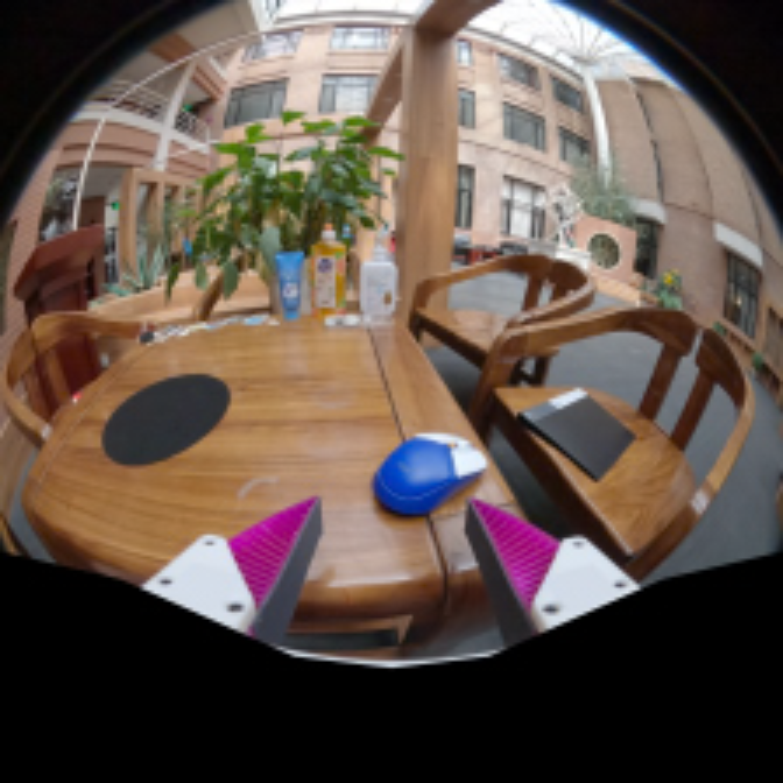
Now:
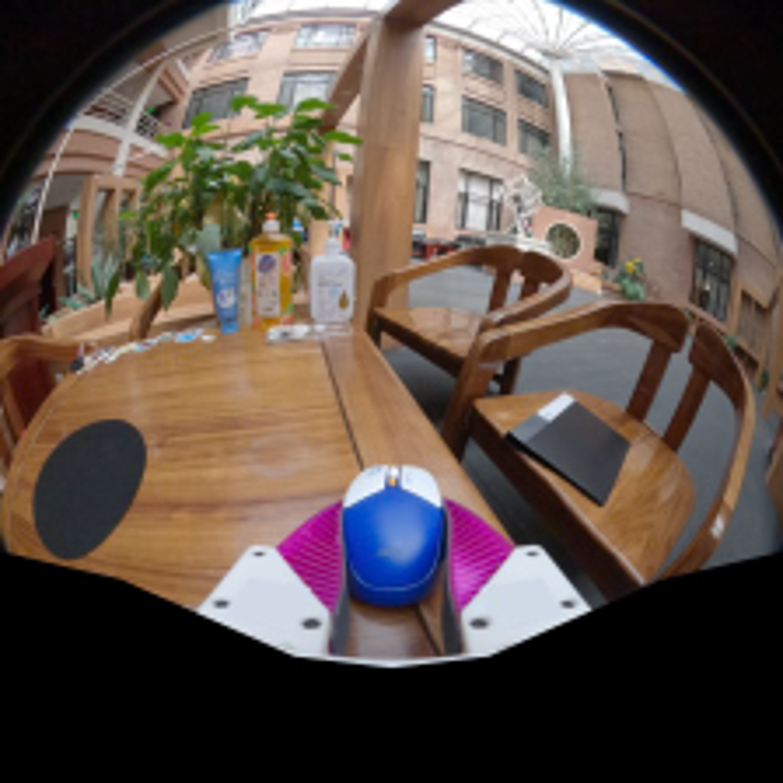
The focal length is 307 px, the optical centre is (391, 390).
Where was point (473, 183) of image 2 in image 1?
[517, 190]
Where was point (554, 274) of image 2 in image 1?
[578, 281]
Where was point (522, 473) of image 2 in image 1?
[531, 450]
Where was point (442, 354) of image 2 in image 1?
[474, 351]
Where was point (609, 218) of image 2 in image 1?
[648, 229]
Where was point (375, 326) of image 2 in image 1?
[416, 324]
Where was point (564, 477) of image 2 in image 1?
[565, 453]
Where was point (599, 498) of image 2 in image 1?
[595, 474]
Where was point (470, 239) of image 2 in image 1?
[513, 246]
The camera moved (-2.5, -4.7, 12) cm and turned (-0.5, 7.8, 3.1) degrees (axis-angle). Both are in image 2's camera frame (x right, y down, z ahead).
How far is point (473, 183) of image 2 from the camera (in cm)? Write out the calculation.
Match in image 1: (517, 190)
Lens distortion: too large to triangulate
Estimated depth ≈ 589.8 cm
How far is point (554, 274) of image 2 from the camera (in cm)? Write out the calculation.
Match in image 1: (578, 281)
Lens distortion: too large to triangulate
Estimated depth ≈ 104.1 cm
